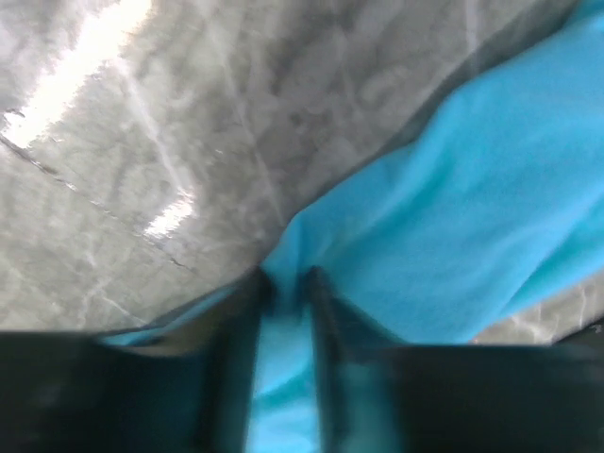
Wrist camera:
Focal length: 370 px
For my depth test, please say which of pixel (284,52) and pixel (91,219) is the farther object.
Answer: pixel (91,219)
Tell me which of pixel (566,343) and pixel (260,406) is more distant from the lens.
Answer: pixel (566,343)
Is the camera closer to pixel (418,84) than to pixel (555,242)? Reply YES or NO.
Answer: YES.
Distance of pixel (236,137) from the lens, in cm? A rough figure will do. Number only.
Answer: 12
